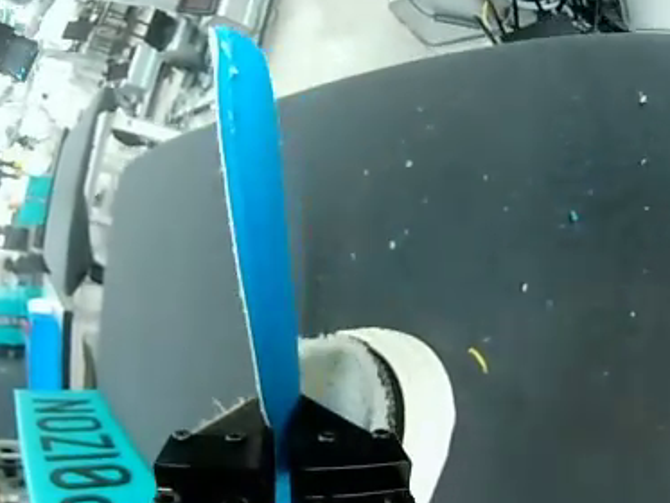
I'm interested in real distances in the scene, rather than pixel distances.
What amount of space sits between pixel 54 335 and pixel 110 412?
2.873 feet

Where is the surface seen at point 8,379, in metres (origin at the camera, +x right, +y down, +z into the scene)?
(-1.405, 0.564, 1.126)

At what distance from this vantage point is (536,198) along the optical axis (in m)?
0.148

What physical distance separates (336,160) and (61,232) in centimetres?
130.6

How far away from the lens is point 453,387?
0.161 meters

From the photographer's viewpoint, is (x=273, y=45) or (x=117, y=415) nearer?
(x=117, y=415)

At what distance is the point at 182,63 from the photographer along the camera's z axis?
6.145ft

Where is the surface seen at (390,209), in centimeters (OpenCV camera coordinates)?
(3.0, -2.2, 20.0)

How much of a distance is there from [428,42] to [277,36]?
0.978 meters

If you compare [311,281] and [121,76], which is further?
[121,76]

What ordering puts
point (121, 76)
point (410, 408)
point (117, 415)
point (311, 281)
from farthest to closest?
point (121, 76), point (117, 415), point (311, 281), point (410, 408)

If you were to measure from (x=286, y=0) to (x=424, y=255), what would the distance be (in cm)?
189.5

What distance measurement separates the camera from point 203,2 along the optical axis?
1.406 m

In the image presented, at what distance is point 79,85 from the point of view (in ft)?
9.685

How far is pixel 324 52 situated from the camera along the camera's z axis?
134.4 centimetres

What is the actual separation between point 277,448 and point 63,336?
4.411 feet

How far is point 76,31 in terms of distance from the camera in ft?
7.394

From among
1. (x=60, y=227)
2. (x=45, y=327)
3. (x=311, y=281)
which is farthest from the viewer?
(x=60, y=227)

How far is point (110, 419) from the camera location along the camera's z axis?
1.495 ft

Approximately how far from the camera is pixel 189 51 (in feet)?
5.962

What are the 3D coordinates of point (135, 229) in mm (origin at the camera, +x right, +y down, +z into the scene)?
(-274, -33, 474)

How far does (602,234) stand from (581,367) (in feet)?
0.173

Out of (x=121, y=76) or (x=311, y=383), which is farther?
(x=121, y=76)
